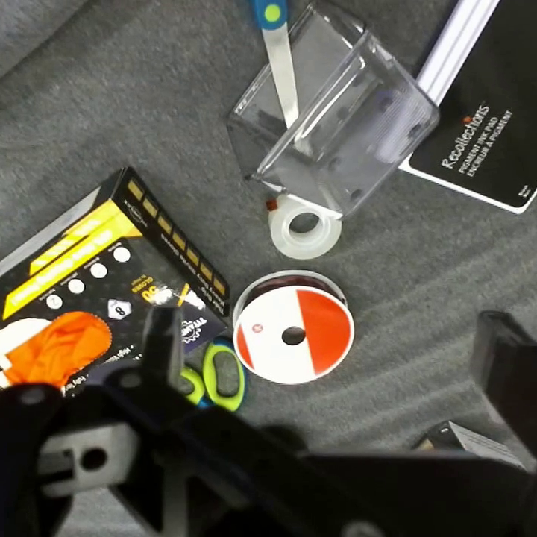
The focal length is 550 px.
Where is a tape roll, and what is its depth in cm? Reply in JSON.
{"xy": [306, 245], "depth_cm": 42.9}
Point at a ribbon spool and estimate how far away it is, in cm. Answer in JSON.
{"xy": [292, 319], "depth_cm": 45.2}
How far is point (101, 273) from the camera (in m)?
0.39
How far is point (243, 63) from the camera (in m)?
0.38
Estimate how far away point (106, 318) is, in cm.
40.6
